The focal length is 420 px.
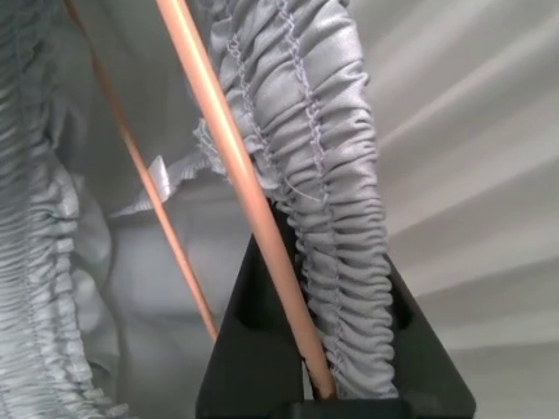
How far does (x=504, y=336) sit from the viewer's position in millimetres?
1076

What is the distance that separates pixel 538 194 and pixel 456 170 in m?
0.213

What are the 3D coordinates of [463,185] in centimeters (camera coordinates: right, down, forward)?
(48.7, -6.4, 111.1)

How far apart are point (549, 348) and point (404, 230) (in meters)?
0.473

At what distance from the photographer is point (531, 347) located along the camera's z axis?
1.026m

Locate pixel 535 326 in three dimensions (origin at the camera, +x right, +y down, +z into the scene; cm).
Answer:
(61.9, 28.4, 101.4)

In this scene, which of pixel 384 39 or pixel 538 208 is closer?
pixel 538 208

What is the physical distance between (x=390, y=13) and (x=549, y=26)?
425 millimetres

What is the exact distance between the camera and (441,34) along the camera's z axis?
42.95 inches

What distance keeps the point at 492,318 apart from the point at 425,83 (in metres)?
0.655

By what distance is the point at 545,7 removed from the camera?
900 mm

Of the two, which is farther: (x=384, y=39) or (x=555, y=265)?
(x=384, y=39)

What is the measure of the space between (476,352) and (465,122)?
2.044 feet

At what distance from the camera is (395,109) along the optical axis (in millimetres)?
1241

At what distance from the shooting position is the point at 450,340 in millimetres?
1185

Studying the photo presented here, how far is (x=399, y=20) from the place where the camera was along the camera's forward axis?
1.181m

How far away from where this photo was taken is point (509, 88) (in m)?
0.984

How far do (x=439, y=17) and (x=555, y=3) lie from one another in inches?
10.73

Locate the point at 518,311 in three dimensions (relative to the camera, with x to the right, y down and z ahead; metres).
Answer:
(0.593, 0.253, 1.042)

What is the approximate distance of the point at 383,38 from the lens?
1.238 m
